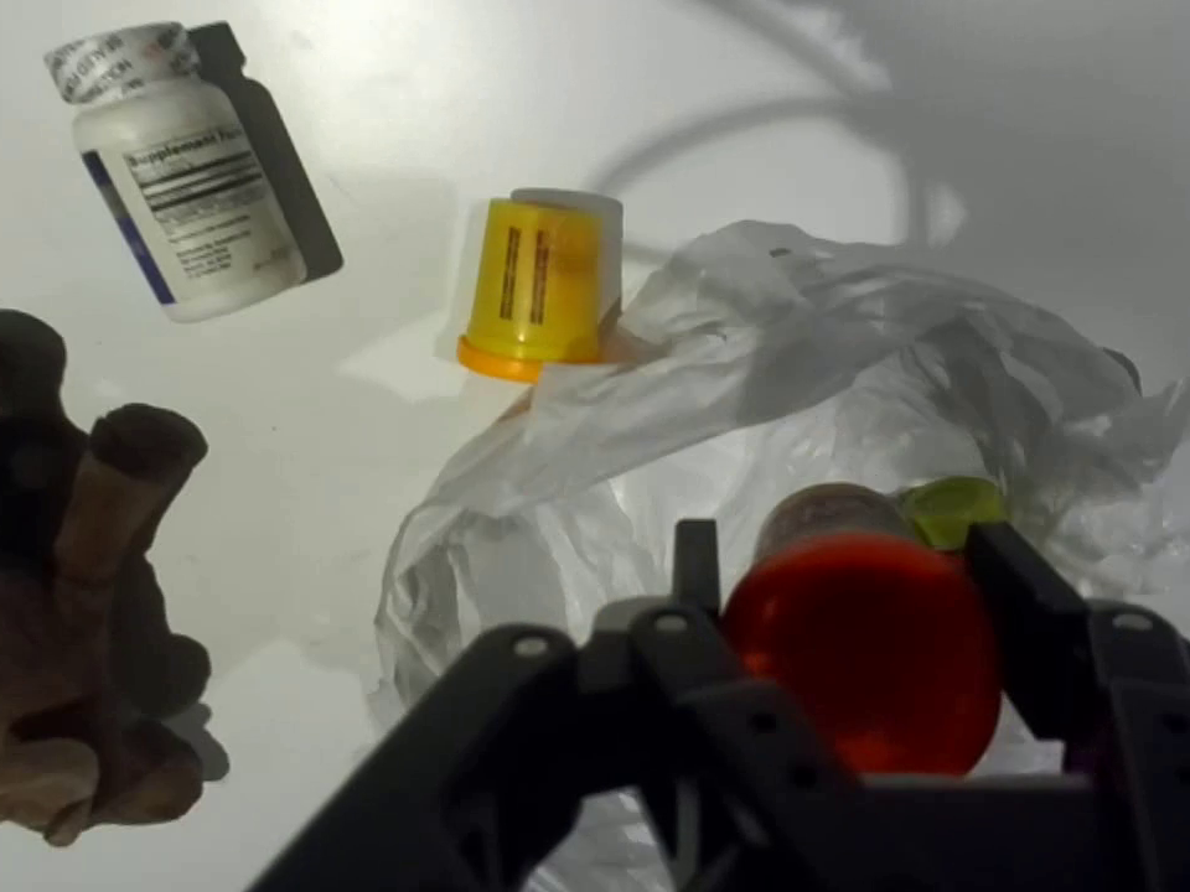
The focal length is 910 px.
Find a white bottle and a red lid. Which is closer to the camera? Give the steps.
White bottle: at (187, 185), depth ≈ 27.0 cm
Red lid: at (875, 658), depth ≈ 14.2 cm
Comparison: 14.2 < 27.0
Closer: red lid
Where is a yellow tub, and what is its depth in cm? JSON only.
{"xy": [536, 278], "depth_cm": 29.0}
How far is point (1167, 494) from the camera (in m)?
0.32
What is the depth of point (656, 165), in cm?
31.7
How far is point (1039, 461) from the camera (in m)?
0.34
